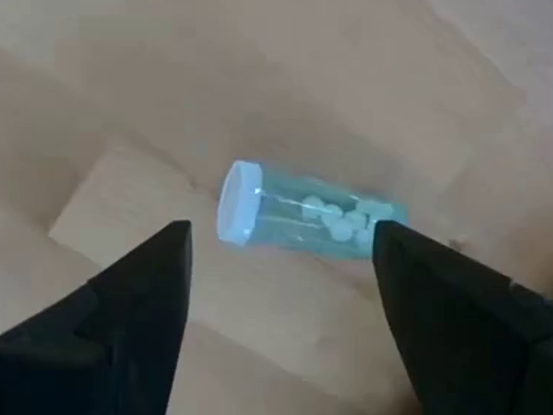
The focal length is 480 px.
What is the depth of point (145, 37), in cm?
14.9
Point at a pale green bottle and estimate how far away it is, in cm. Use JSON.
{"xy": [304, 214], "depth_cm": 16.0}
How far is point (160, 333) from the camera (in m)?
0.077
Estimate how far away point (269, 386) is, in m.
0.198
